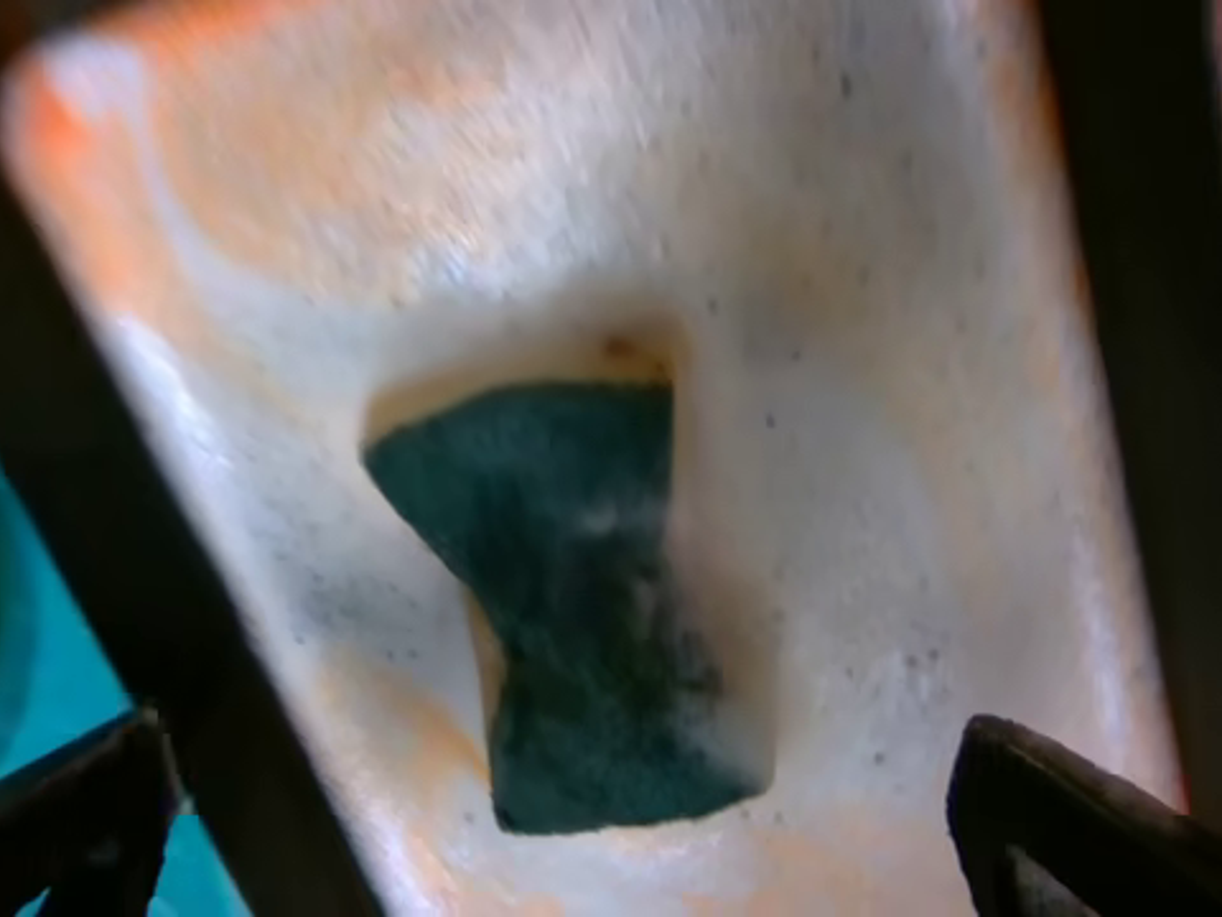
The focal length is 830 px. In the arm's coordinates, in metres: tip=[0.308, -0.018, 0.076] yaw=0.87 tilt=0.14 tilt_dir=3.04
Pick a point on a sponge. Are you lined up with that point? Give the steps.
Sponge: at (579, 612)
Spot straight below the gripper: (582, 565)
Error right in the image ≈ 0.000 m
Error up in the image ≈ -0.009 m
Image right, in the arm's axes = (cos(yaw), sin(yaw)) = (cos(0.87), sin(0.87)) = (0.645, 0.764)
Image up, in the arm's axes = (-sin(yaw), cos(yaw)) = (-0.764, 0.645)
Move = error right × image right + error up × image up = 0.000 × (0.645, 0.764) + (-0.009) × (-0.764, 0.645) = (0.007, -0.006) m
Goal = tip + move = (0.308, -0.018) + (0.007, -0.006) = (0.315, -0.024) m
Length of the move = √(0.007² + (-0.006)²) = 0.009 m
Lined up (within 0.02 m)? 0.009 < 0.02, so yes
